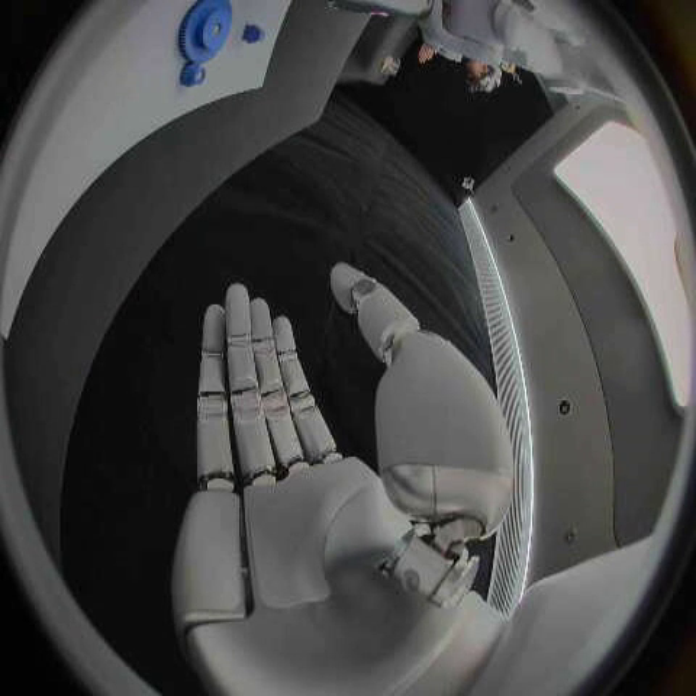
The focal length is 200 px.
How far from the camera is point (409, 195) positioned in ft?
5.10

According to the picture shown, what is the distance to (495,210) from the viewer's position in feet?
6.92

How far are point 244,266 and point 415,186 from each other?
1.96 metres

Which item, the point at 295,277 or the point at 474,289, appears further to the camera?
the point at 474,289

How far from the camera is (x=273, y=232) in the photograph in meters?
0.68

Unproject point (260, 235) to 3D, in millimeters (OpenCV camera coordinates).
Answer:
(-308, -333, 643)

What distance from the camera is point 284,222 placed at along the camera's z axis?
724 millimetres

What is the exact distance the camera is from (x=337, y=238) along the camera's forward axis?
0.86 m

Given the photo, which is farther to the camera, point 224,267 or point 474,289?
point 474,289

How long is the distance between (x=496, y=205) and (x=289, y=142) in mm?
2962

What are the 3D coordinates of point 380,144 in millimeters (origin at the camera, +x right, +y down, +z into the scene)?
(395, -1713, 1609)

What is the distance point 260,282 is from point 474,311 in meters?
1.94

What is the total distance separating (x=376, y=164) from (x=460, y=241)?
1376 mm

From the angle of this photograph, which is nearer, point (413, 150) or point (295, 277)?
point (295, 277)

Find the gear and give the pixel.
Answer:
(205, 26)

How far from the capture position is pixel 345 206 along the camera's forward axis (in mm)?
974

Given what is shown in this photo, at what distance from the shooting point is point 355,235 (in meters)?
0.95

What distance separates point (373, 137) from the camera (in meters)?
1.58
